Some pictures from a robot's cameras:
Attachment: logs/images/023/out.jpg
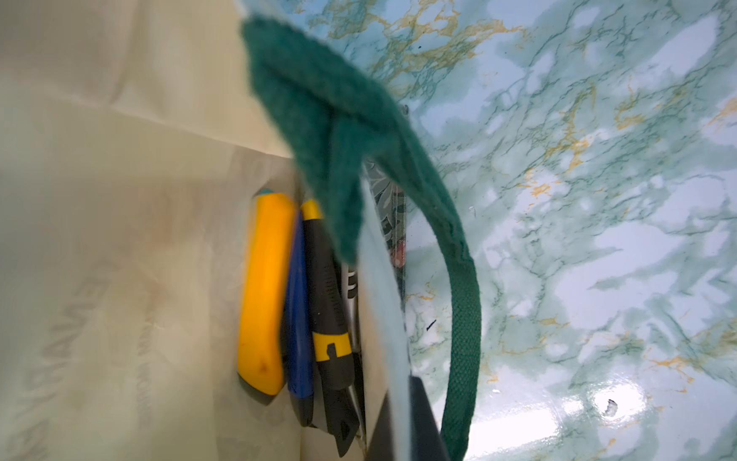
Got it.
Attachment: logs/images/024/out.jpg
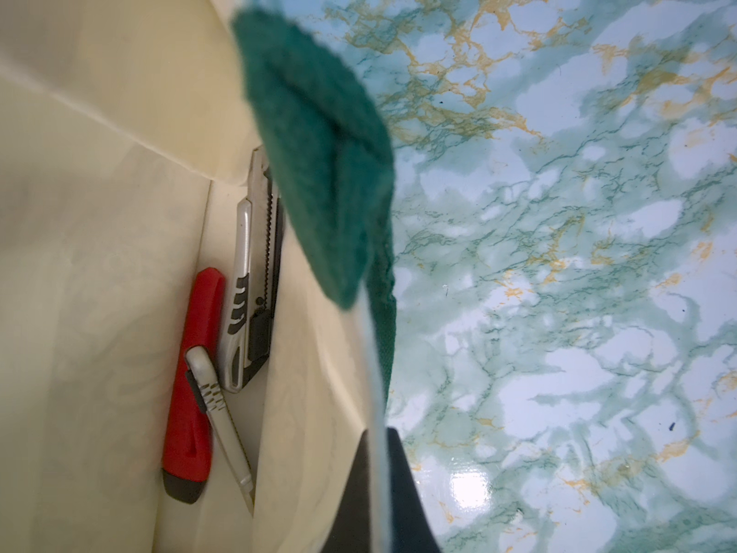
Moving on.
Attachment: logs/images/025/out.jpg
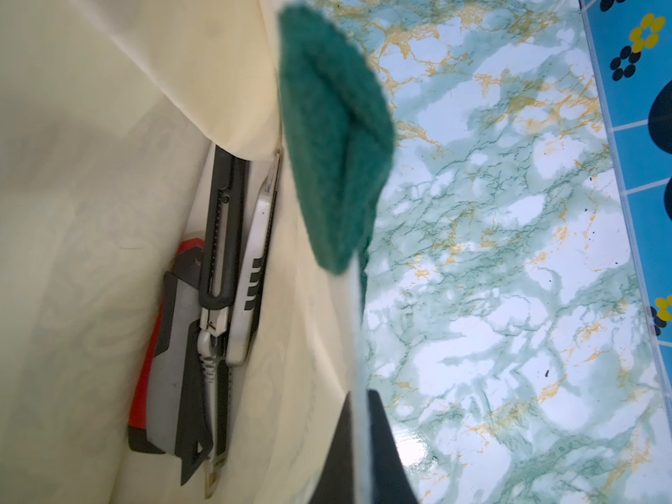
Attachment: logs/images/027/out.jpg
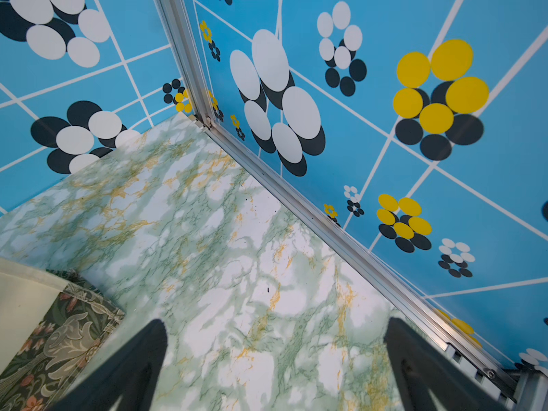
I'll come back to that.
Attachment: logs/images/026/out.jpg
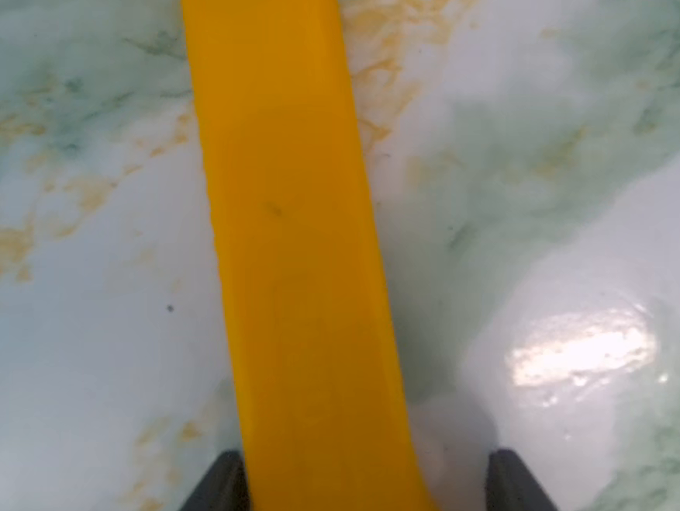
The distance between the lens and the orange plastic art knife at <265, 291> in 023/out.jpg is 18.2 centimetres.
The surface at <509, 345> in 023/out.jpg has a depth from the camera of 21.5 centimetres.
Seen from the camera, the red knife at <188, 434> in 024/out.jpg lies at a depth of 22.5 centimetres.
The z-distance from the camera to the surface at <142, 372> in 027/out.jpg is 8.2 centimetres.
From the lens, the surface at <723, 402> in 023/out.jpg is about 16.5 centimetres away.
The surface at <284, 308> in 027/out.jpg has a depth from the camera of 34.1 centimetres.
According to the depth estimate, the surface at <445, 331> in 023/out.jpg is 23.3 centimetres from the camera.
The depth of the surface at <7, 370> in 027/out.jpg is 23.9 centimetres.
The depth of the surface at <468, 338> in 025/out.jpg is 26.0 centimetres.
